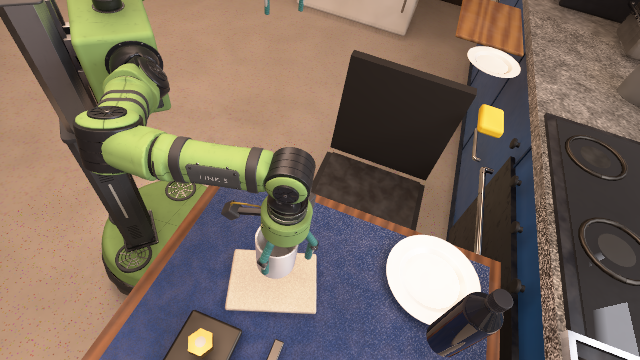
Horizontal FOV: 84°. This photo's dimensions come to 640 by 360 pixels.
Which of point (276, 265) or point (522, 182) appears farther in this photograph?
point (522, 182)

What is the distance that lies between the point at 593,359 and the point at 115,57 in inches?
47.29

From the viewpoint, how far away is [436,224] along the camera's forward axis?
203.2 cm

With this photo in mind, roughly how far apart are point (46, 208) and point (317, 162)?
1.444 meters

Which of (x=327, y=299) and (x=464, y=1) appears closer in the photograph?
(x=327, y=299)

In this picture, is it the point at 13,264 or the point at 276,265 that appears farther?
the point at 13,264

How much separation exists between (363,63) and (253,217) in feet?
2.129

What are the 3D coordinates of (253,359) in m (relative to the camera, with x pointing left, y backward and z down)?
(0.148, -0.789, 0.400)

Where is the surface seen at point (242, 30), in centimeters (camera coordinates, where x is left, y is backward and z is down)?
(66.3, -302.5, -127.9)

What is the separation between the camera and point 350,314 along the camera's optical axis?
880 millimetres

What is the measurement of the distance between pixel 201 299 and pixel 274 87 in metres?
2.003

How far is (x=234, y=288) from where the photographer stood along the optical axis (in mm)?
869

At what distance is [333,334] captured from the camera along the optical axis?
0.845m

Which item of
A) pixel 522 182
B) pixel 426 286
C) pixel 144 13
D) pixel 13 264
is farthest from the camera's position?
pixel 13 264

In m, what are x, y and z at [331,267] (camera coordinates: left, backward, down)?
(-0.031, -0.951, 0.235)

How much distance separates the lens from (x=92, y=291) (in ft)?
5.107

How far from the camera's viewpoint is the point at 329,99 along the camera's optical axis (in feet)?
8.548

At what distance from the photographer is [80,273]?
1.597 metres

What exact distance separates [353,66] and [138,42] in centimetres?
70.1

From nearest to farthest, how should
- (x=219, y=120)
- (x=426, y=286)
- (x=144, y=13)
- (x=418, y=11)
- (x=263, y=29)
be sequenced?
(x=144, y=13), (x=426, y=286), (x=219, y=120), (x=263, y=29), (x=418, y=11)

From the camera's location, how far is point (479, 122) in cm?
117.1

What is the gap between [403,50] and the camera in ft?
10.424

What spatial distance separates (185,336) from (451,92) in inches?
41.78
